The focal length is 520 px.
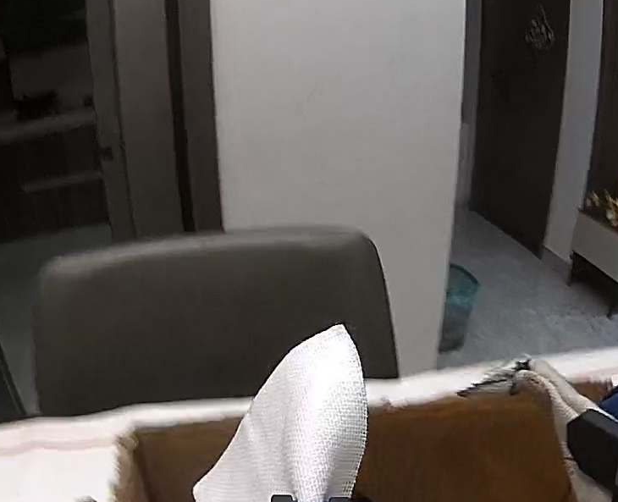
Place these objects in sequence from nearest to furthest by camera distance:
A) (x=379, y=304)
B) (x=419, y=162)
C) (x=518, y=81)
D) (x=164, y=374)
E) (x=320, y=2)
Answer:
(x=164, y=374) → (x=379, y=304) → (x=320, y=2) → (x=419, y=162) → (x=518, y=81)

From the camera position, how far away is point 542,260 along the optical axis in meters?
2.69

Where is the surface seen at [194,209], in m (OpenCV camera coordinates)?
(-0.270, -0.105, 1.224)

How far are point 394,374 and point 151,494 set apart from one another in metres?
0.37

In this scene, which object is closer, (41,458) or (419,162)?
(41,458)

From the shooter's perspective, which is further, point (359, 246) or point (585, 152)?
point (585, 152)

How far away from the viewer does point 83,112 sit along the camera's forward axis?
283.5 centimetres

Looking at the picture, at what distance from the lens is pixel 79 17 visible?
2833 mm

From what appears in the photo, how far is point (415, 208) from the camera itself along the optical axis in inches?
52.17

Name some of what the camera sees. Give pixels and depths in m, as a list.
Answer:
- white cloth (307, 432): 0.125 m
- cardboard box (485, 449): 0.222 m

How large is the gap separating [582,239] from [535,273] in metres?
0.35

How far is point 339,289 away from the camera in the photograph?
525 millimetres

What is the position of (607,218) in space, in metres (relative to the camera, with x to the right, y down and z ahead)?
(1.336, -0.216, 2.094)

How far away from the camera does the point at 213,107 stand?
114.3cm

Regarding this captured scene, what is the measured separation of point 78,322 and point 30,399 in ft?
4.49

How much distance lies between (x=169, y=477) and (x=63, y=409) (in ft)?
1.11

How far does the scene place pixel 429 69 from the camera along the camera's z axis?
1.20 meters

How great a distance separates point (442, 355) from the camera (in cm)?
179.9
